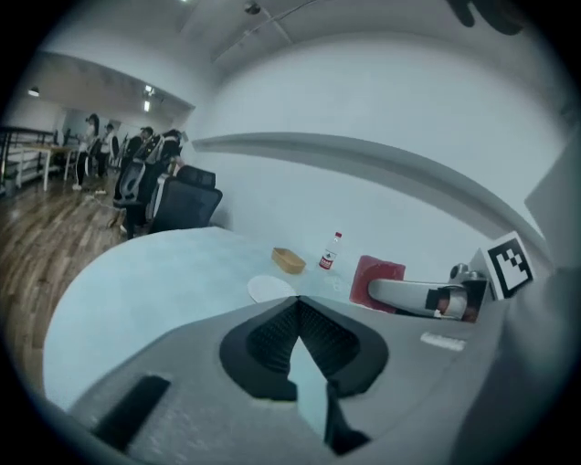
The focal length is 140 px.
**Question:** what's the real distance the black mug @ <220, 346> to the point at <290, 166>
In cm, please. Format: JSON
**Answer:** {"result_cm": null}

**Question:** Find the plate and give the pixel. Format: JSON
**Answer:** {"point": [269, 288]}

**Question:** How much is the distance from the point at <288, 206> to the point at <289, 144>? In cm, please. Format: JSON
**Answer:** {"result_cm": 53.4}

